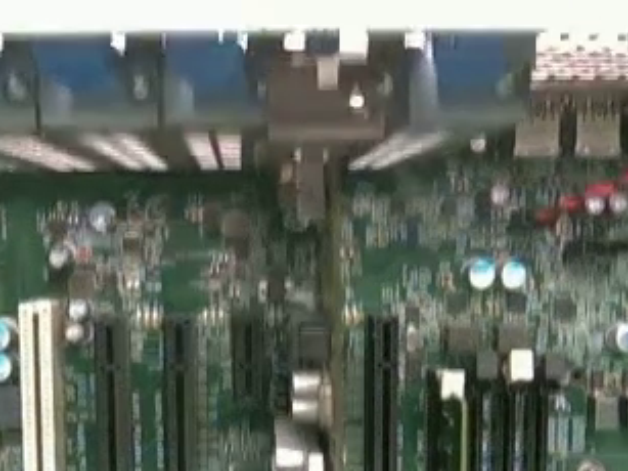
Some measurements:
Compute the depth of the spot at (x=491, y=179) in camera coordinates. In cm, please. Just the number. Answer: 24.8
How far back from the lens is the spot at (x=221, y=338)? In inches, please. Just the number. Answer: 9.5
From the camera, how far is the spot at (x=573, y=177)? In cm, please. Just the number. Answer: 24.8
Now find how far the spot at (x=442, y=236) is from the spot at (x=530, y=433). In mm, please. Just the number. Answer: 66
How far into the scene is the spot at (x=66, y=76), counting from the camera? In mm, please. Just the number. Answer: 127
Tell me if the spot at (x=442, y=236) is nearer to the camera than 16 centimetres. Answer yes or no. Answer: No.
